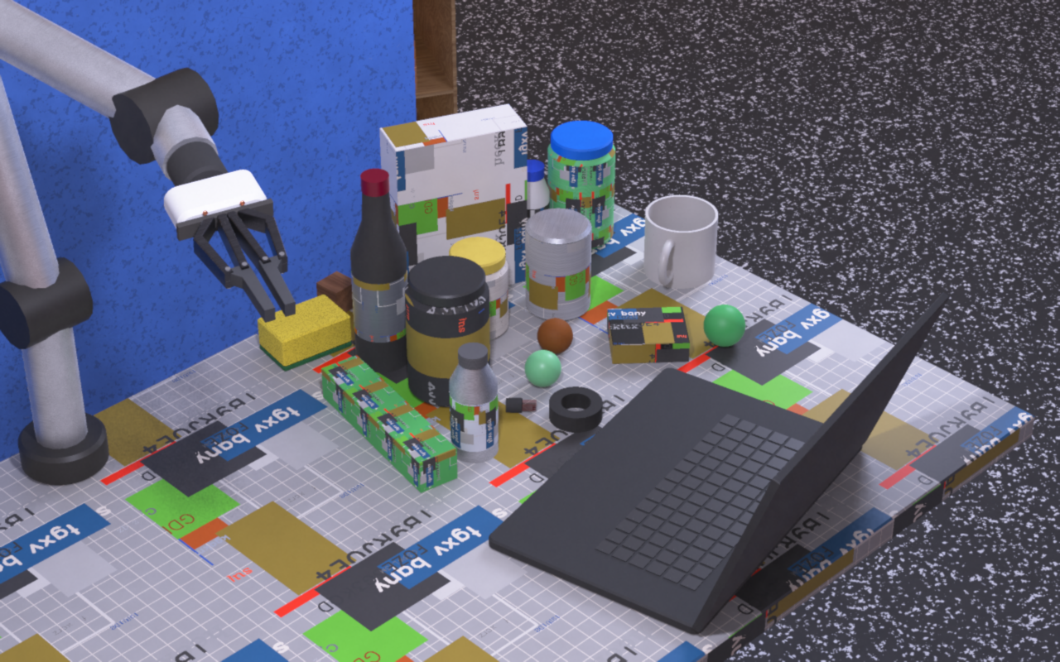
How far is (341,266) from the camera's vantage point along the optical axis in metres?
2.904

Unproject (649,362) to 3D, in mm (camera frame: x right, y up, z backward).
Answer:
(131, -34, -2357)

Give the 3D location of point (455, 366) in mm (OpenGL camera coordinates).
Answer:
(-79, -38, -2255)

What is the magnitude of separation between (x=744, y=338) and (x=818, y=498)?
0.964 feet

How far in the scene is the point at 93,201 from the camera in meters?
2.545

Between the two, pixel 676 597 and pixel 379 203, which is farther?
pixel 379 203

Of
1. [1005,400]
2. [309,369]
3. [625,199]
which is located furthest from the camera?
[625,199]

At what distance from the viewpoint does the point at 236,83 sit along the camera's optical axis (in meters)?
2.632

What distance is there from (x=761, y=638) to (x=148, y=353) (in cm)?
103.8

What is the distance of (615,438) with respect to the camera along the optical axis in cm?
222.6

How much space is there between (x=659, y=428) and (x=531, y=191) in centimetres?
38.6

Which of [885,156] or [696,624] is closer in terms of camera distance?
[696,624]

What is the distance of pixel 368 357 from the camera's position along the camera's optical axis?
7.665ft

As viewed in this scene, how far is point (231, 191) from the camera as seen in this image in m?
1.865

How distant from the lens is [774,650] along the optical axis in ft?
10.355

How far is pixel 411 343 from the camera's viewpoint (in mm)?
2264

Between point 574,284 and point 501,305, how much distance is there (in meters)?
0.088
